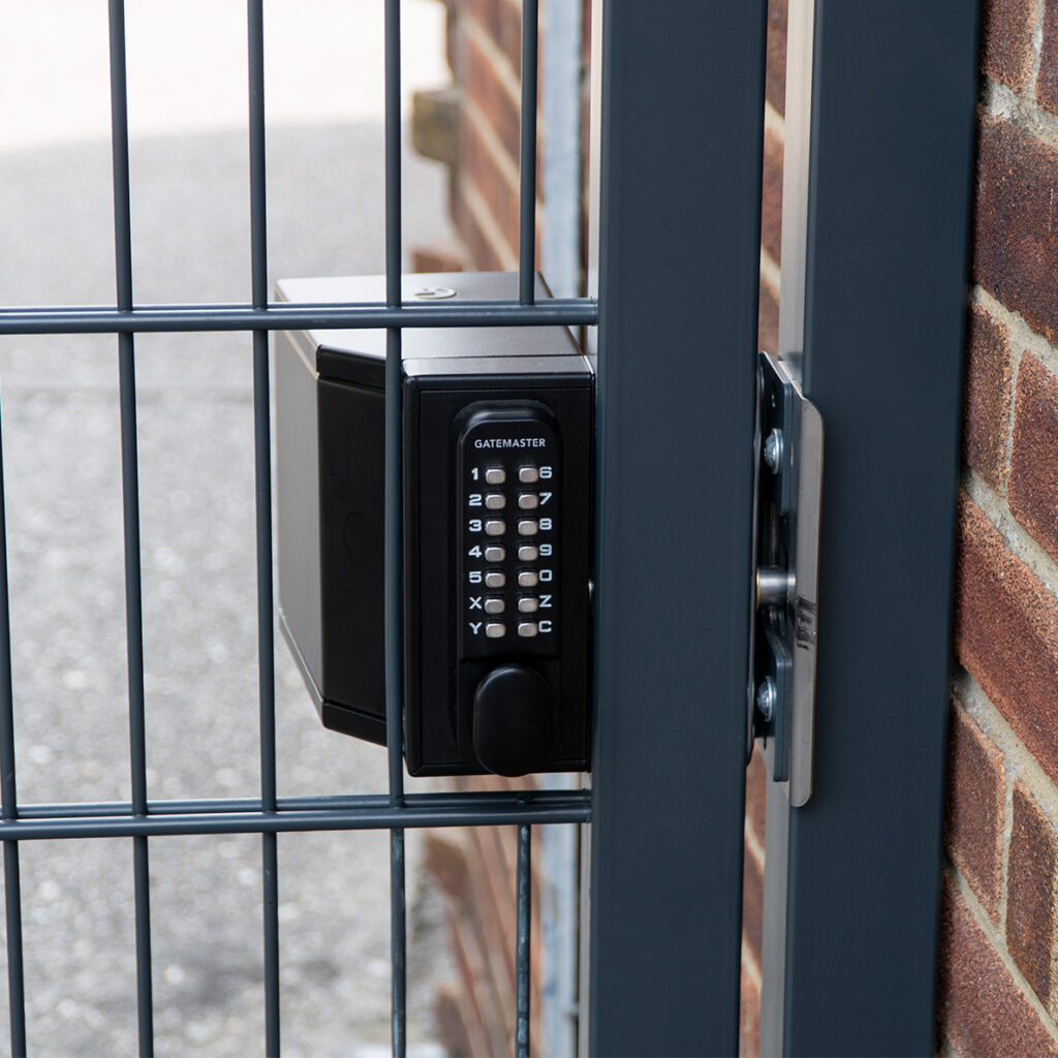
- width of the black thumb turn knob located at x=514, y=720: 1.2 inches
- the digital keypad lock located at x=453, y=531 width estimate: 4.9 inches
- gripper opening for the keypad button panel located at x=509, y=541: 1.5 inches
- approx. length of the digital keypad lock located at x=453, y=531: 7.8 inches
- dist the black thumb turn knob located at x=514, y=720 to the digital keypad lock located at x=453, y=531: 3.1 inches
